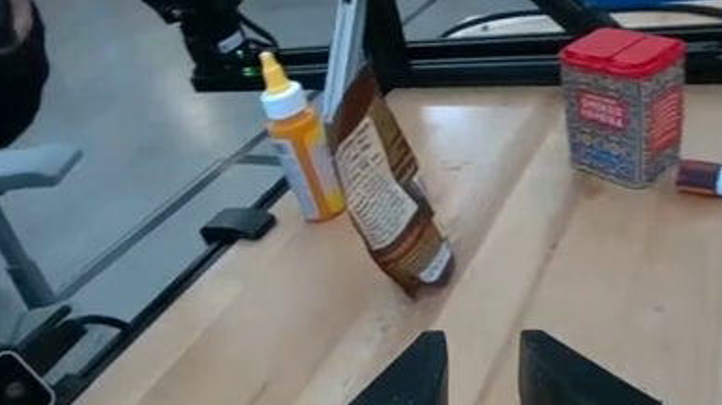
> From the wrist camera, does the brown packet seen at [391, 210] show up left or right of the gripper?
The answer is left.
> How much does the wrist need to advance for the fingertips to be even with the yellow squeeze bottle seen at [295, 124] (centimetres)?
Still 30.6cm.
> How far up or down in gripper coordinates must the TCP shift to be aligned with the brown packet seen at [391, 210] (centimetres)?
Move the gripper 3.8cm down.
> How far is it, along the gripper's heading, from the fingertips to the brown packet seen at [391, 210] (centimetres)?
Estimated 21.6cm.
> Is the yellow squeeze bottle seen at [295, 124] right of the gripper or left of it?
Easy: left.
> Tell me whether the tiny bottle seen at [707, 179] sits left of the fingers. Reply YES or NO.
NO
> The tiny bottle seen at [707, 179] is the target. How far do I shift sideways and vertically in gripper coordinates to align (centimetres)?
Shift 15.7cm right and 2.9cm down.
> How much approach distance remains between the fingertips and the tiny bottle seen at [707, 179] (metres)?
That'd be 0.251m.
